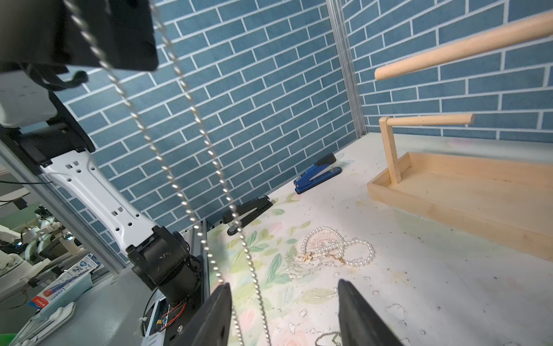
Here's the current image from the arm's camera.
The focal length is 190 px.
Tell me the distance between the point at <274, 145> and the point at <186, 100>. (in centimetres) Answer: 32.3 centimetres
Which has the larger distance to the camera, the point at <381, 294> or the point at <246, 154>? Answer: The point at <246, 154>
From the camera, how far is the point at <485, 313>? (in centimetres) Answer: 21.7 centimetres
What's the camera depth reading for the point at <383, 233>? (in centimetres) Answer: 36.0 centimetres
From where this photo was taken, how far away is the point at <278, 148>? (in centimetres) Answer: 75.5 centimetres
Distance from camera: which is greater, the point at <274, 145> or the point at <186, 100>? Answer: The point at <274, 145>
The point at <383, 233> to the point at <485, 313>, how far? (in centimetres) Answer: 15.6 centimetres
